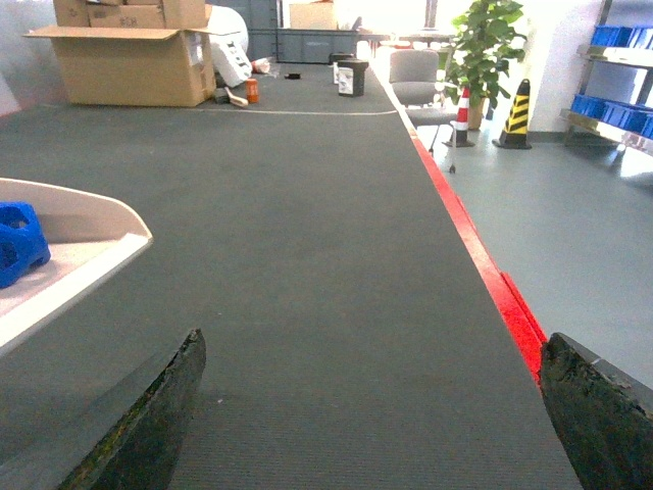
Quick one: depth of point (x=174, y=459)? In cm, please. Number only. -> 8.6
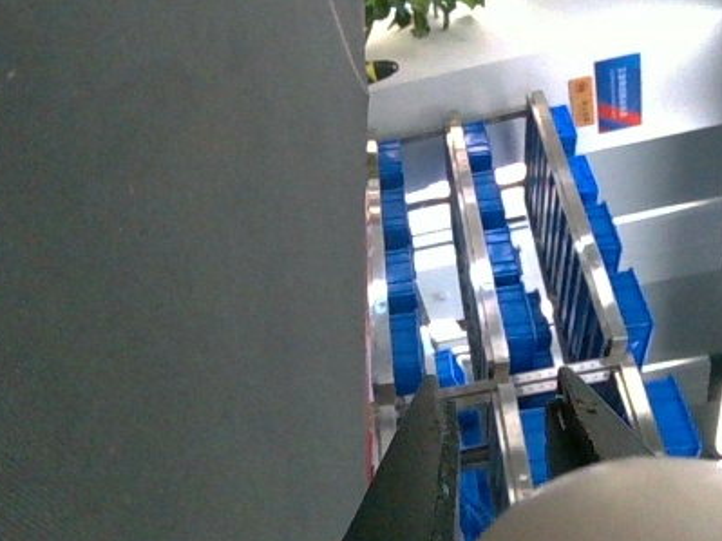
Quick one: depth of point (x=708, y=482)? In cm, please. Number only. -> 7.5
